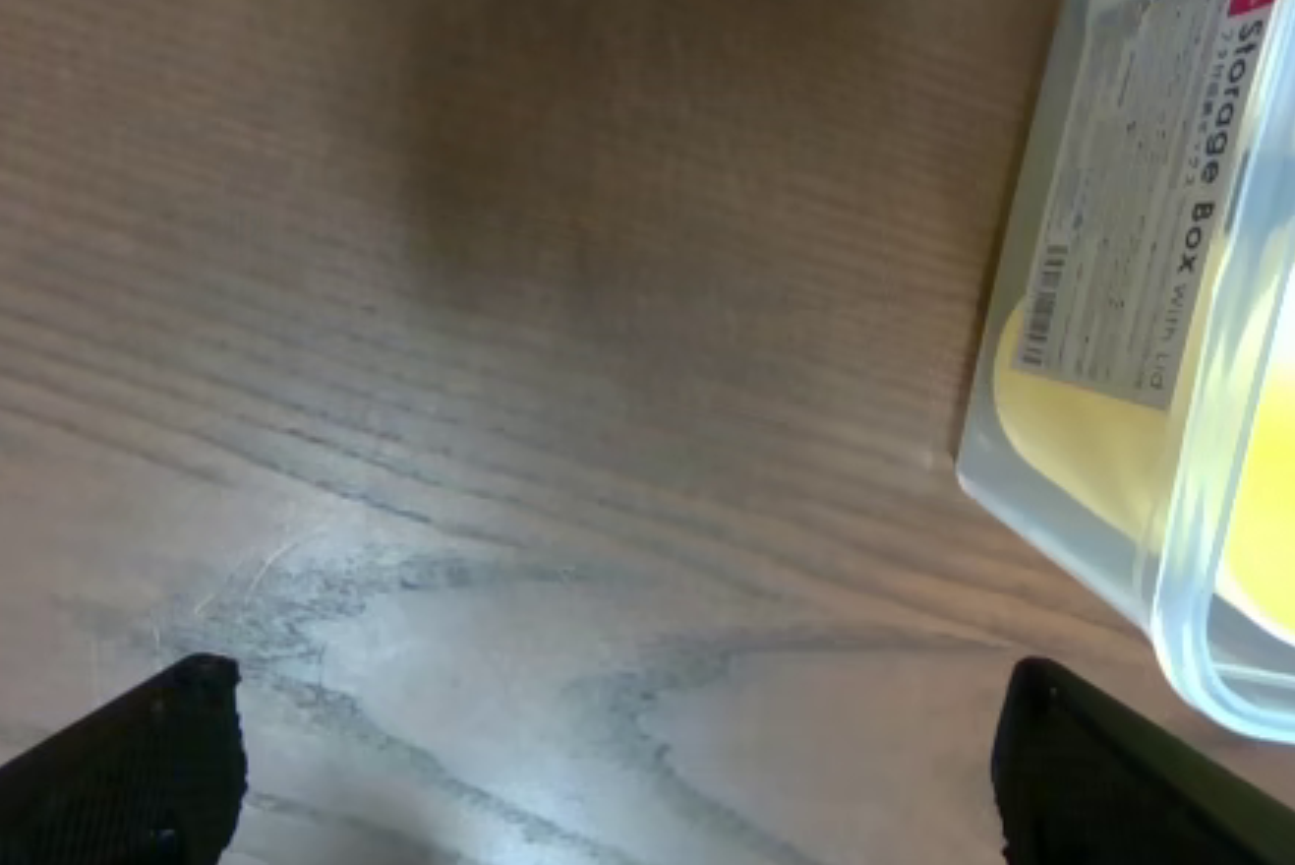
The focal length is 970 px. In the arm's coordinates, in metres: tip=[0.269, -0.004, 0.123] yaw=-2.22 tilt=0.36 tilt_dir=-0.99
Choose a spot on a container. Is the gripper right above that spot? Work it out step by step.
Container: at (1231, 308)
Where the gripper would land: (547, 453)
Error right in the image: about 0.098 m
Error up in the image: about 0.039 m
Image right, in the arm's axes = (cos(yaw), sin(yaw)) = (cos(-2.22), sin(-2.22)) = (-0.605, -0.797)
Image up, in the arm's axes = (-sin(yaw), cos(yaw)) = (0.797, -0.605)
Move = error right * image right + error up * image up = 0.098 * (-0.605, -0.797) + 0.039 * (0.797, -0.605) = (-0.028, -0.102) m
Target = tip + move = (0.269, -0.004) + (-0.028, -0.102) = (0.241, -0.106) m
Distance to move = sqrt((-0.028)^2 + (-0.102)^2) = 0.106 m
Lined up (within 0.02 m)? 0.106 >= 0.02, so no
